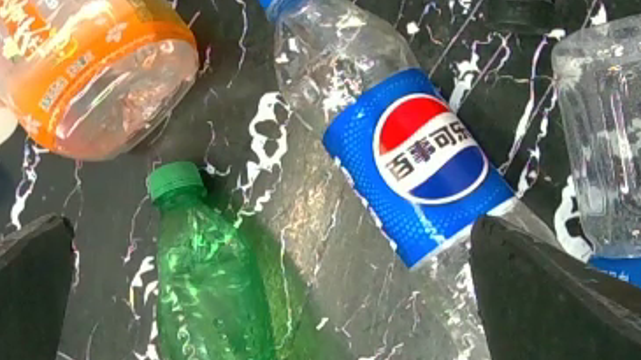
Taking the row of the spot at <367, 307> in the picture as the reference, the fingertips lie above it.
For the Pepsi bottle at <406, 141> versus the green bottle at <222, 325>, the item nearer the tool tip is the Pepsi bottle.
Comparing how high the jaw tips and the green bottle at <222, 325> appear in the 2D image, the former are higher.
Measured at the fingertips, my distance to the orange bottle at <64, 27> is 10 in.
